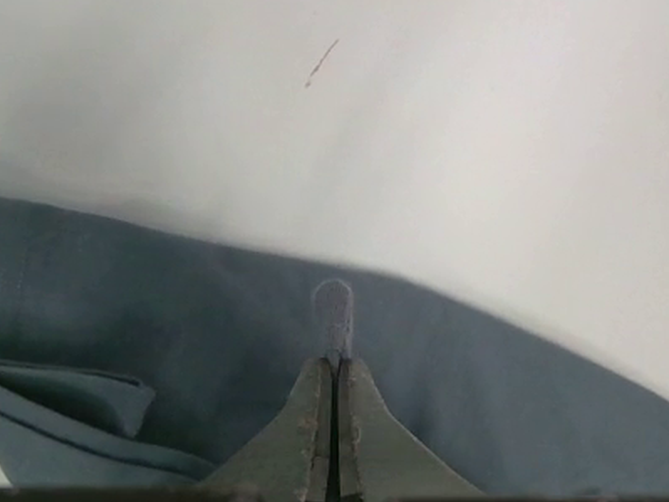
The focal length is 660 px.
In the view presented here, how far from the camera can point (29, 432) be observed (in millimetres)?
229

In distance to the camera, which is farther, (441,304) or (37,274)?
(441,304)

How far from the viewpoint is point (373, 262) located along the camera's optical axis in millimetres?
296

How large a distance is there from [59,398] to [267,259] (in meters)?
0.10

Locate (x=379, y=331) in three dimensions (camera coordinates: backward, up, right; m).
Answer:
(-0.295, -0.037, 0.021)

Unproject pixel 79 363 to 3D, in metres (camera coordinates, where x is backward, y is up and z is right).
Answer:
(-0.245, -0.042, -0.096)

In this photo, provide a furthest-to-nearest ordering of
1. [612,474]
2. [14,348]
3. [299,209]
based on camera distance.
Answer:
1. [612,474]
2. [299,209]
3. [14,348]

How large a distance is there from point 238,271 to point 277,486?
0.644 feet

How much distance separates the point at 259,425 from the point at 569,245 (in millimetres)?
184

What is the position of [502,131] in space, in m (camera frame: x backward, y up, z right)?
(-0.319, 0.057, 0.081)

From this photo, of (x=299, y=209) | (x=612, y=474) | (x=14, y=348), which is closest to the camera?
(x=14, y=348)

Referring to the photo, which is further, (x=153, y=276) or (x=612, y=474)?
(x=612, y=474)

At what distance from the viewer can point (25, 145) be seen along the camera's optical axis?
23.9 cm

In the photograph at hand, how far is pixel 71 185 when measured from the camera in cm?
24.6

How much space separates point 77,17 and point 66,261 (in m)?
0.09

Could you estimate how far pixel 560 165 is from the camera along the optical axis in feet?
1.09

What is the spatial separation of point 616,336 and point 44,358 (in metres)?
0.29

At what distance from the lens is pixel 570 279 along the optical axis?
1.116ft

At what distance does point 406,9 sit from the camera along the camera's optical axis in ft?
0.97

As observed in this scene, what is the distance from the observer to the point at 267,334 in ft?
0.91

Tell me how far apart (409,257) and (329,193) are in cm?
4.9

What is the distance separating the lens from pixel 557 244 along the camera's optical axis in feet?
1.10
